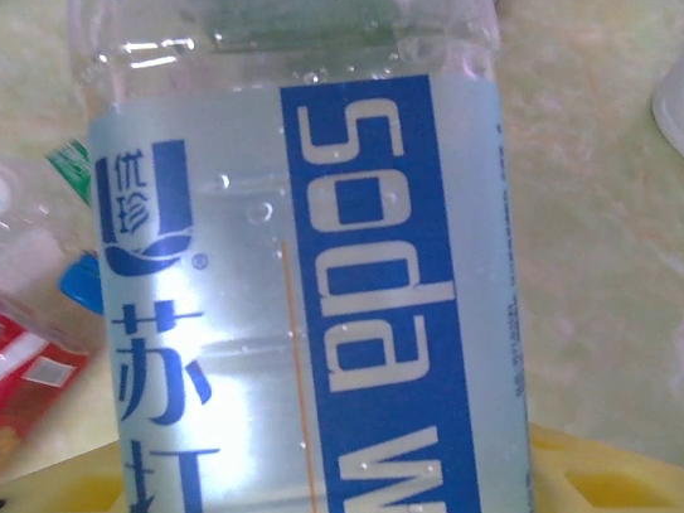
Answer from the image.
**Depth to the surface at [460, 422], please.
A: 178 mm
B: 52 mm
C: 96 mm
D: 329 mm**
B: 52 mm

**quick check: the surface at [581, 431] or the surface at [673, 97] closer to cam?
A: the surface at [581, 431]
B: the surface at [673, 97]**
A: the surface at [581, 431]

**Depth of the surface at [11, 185] from the viewer?
A: 141 mm
B: 757 mm
C: 432 mm
D: 247 mm**
D: 247 mm

**What's the z-distance of the surface at [627, 412] from the camera?
A: 107 mm
B: 51 mm
C: 227 mm
D: 482 mm**
C: 227 mm

**Distance of the surface at [45, 285] from the lens?
A: 284 mm
B: 613 mm**
A: 284 mm

